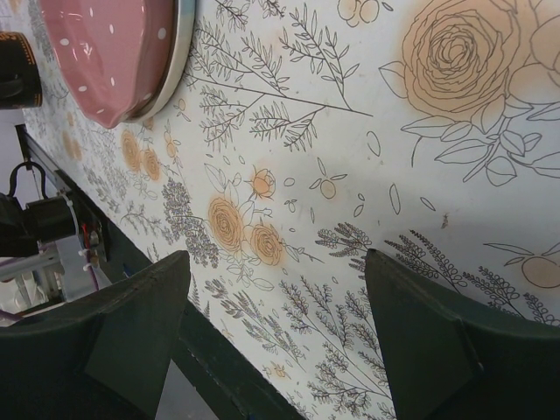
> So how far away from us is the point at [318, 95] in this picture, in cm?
It's about 15.5 cm away.
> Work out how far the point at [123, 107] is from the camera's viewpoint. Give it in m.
Somewhere near 0.224 m.
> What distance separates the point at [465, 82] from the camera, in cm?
The camera is 11.3 cm from the point at [465, 82].
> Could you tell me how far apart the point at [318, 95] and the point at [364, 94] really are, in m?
About 0.024 m.
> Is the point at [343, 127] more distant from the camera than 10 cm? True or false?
true
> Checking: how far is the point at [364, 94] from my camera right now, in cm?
I'd say 13.9 cm.
